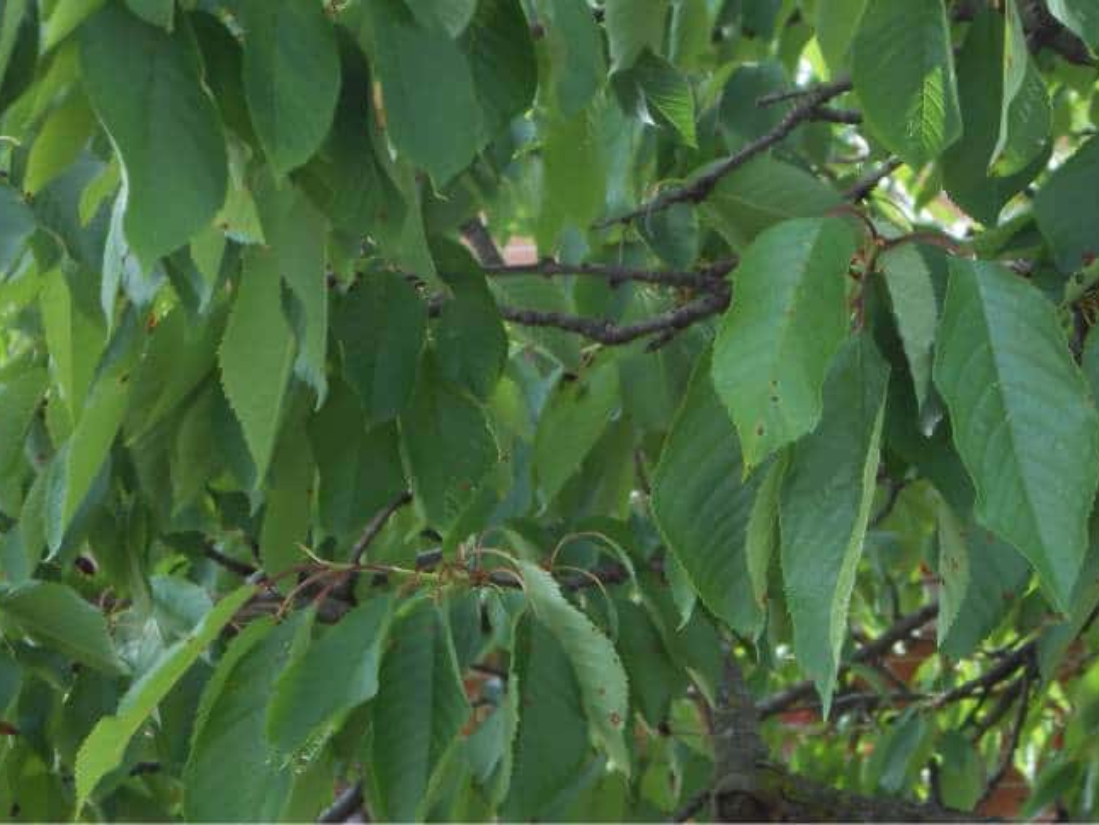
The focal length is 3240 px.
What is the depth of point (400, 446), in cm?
146.2
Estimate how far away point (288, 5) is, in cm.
116.0
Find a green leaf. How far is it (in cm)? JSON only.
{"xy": [831, 509], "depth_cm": 108.0}
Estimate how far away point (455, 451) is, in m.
1.446
